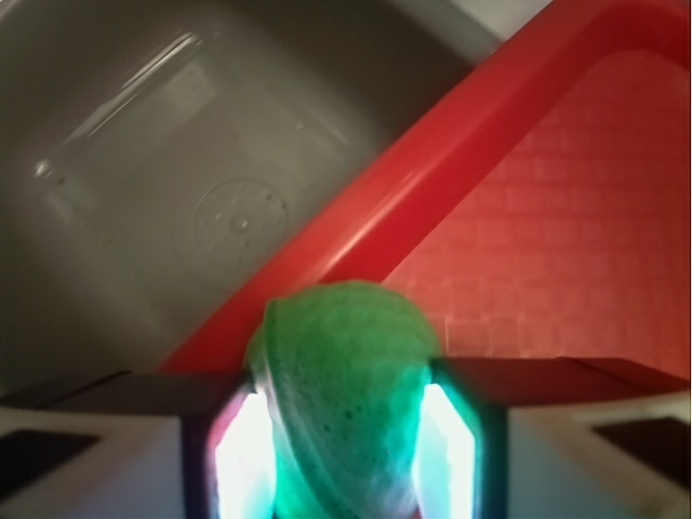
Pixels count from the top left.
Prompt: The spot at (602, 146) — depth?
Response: 0.122m

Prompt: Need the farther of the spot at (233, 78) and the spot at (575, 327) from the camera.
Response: the spot at (233, 78)

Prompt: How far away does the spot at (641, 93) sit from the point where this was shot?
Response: 0.125m

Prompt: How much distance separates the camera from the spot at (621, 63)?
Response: 0.128m

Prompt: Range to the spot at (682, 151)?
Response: 0.120m

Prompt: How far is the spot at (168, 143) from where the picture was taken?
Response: 0.142m

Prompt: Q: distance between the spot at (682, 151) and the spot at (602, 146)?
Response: 0.036m

